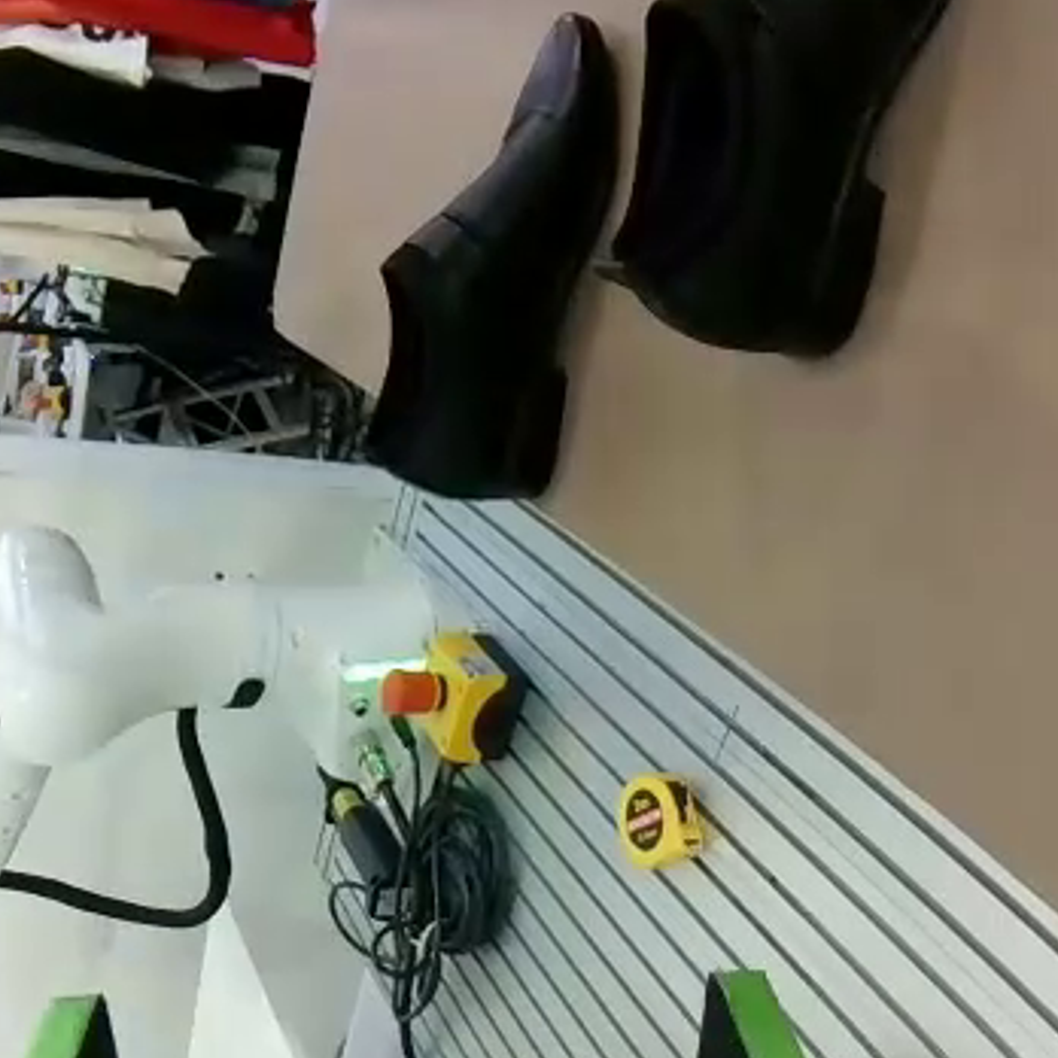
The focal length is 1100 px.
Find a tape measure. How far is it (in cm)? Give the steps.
Pixel: (664, 828)
Endpoints: (662, 776), (662, 867)
Size in pixels = 867 - 776 = 91 px
Actual size: about 5.8 cm
Depth = focal length * actual size / size in pixels = 1100 * 5.8 / 91 = 70.1 cm
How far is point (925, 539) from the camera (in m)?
0.36
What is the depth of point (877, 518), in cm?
38.3
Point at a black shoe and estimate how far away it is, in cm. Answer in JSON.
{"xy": [466, 424], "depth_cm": 55.1}
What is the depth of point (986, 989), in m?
0.47
